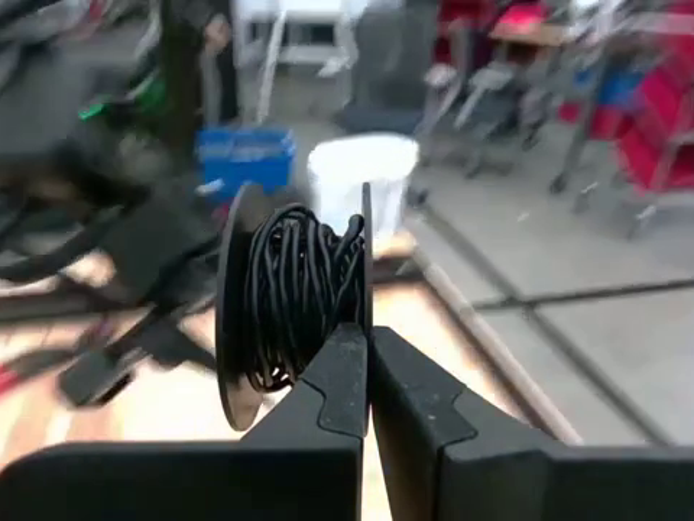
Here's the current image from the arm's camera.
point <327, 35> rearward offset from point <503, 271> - 2.4 m
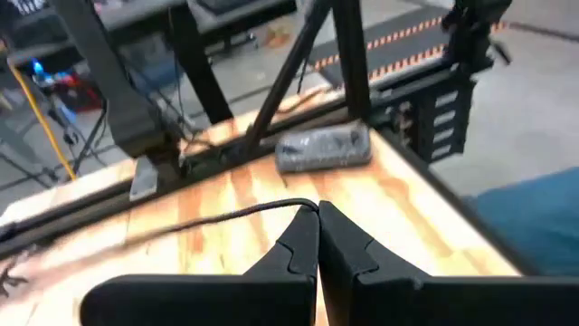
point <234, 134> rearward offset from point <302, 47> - 0.2 m
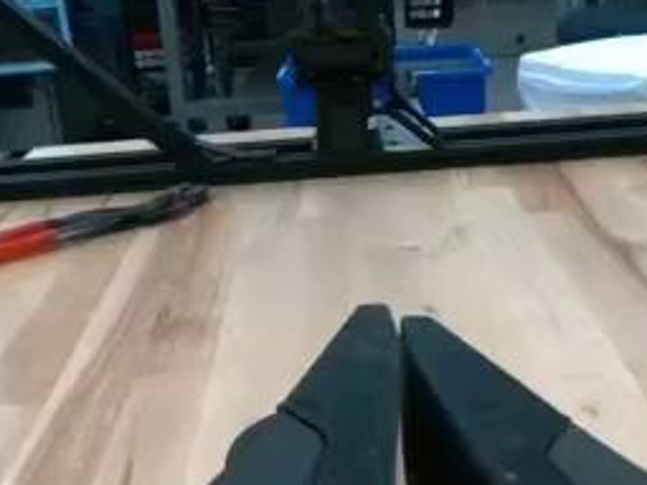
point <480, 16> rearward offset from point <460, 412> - 5.1 m
